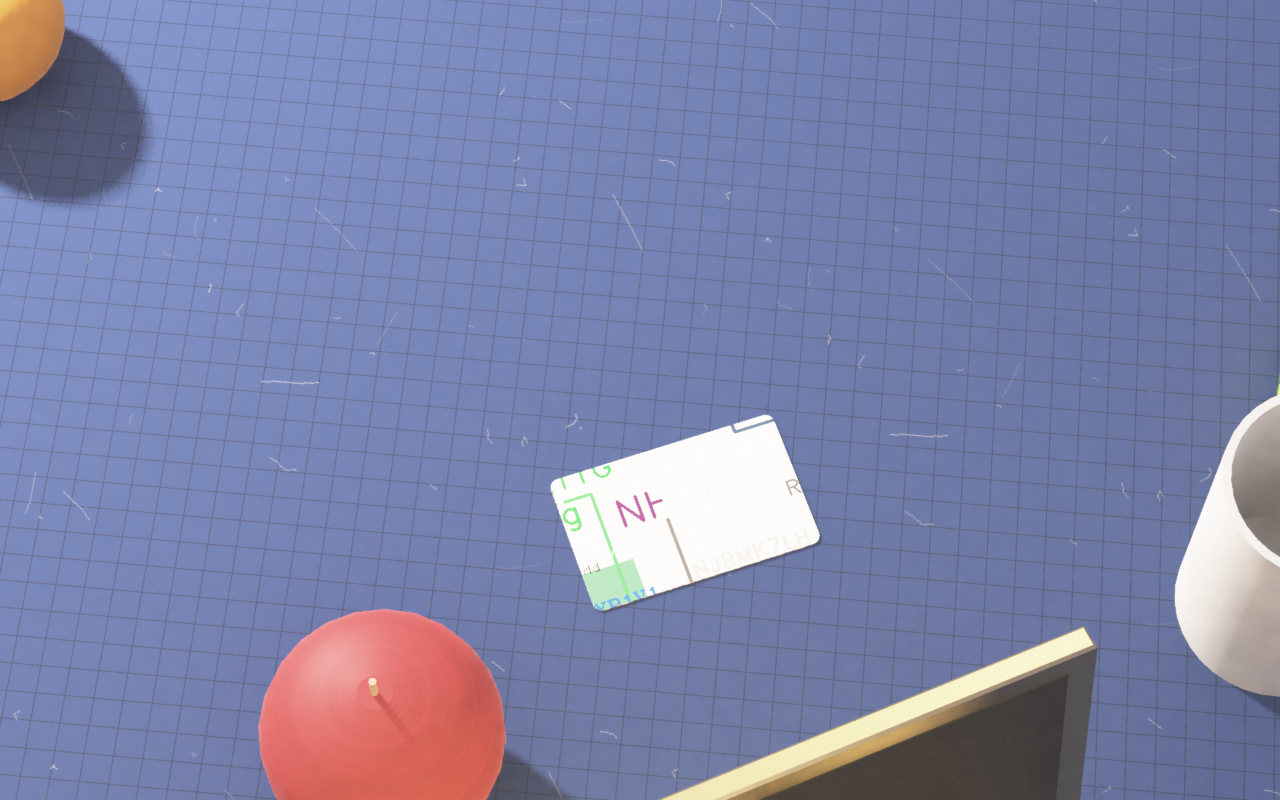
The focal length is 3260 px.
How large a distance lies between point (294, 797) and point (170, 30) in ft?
1.13

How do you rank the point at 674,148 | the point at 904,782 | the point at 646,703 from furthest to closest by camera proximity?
the point at 674,148 → the point at 646,703 → the point at 904,782

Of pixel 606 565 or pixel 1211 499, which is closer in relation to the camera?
pixel 1211 499

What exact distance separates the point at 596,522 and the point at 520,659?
0.194 feet

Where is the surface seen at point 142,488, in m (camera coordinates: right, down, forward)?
(-0.181, 0.032, 1.185)

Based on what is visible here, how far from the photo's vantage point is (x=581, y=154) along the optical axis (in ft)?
4.09

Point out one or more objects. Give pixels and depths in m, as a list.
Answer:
- card (684, 512): 1.181 m

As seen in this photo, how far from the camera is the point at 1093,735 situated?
3.755 ft

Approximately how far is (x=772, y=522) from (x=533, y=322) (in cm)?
12.0

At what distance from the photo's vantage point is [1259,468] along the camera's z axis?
113.5 cm

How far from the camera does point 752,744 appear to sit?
1.14 m

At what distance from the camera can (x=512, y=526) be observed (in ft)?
3.87

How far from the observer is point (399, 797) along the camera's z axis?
106.7 centimetres

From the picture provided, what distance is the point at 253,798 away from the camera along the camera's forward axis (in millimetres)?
1134

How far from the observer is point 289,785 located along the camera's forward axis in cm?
107.8

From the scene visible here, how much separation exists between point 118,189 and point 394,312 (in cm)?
11.9

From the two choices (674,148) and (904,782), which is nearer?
(904,782)

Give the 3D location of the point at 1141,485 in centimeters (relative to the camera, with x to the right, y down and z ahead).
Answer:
(18.3, 3.1, 118.7)
